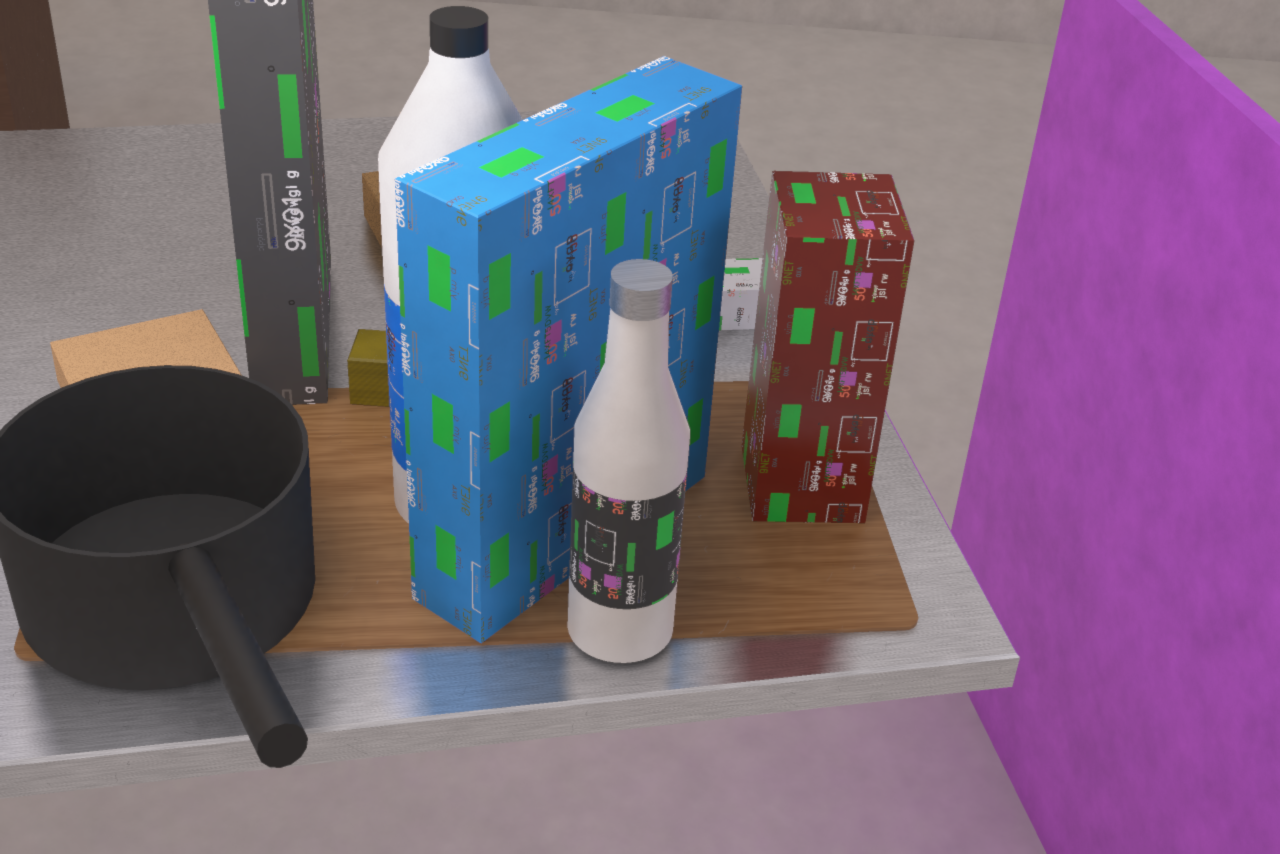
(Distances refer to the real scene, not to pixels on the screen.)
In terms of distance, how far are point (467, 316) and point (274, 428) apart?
20.8 cm

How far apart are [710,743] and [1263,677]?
2.251ft

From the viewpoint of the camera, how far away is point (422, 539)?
0.892 meters

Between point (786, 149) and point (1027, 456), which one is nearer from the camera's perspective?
point (1027, 456)

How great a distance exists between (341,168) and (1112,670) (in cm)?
84.0

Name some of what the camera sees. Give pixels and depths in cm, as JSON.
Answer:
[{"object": "box", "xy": [541, 314], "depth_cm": 81.4}]

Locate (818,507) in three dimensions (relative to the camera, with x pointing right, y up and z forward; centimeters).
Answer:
(11.0, -4.9, 99.5)

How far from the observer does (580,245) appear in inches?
32.14

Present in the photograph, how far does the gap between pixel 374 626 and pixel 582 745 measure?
0.912m

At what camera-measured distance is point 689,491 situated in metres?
1.021

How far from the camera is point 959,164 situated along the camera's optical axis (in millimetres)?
2988

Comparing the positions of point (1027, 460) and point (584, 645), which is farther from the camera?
point (1027, 460)

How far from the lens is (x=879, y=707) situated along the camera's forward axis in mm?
1854

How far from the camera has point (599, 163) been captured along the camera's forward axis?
800 millimetres

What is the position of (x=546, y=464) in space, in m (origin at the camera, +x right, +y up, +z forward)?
(-0.051, -0.020, 0.877)

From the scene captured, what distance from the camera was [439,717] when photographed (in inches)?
33.84

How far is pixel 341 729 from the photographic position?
85.0cm

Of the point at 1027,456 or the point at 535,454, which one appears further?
the point at 1027,456
